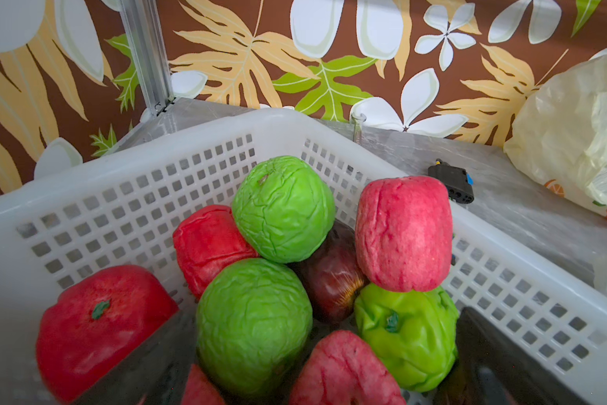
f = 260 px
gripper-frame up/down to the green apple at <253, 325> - down: 4.6cm
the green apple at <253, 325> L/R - left
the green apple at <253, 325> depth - 14.5cm
